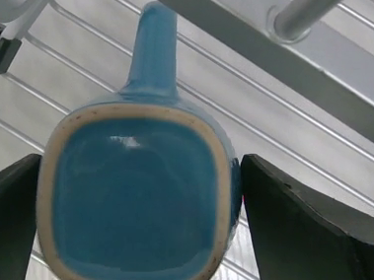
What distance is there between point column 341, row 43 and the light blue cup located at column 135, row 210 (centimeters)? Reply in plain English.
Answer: The distance is about 6.6 centimeters.
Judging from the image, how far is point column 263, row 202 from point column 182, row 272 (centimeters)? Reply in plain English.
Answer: That's roughly 3.8 centimeters.
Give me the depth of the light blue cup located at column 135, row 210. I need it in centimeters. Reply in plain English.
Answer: 10.0 centimeters from the camera.
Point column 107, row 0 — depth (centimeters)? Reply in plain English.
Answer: Point column 107, row 0 sits about 23.9 centimeters away.
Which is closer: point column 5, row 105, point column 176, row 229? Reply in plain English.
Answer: Pretty sure it's point column 176, row 229.
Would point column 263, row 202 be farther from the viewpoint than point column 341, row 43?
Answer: Yes.
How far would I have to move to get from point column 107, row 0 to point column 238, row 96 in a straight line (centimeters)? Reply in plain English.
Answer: It's about 10.5 centimeters.
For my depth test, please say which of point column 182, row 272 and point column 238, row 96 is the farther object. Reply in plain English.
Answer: Point column 238, row 96.
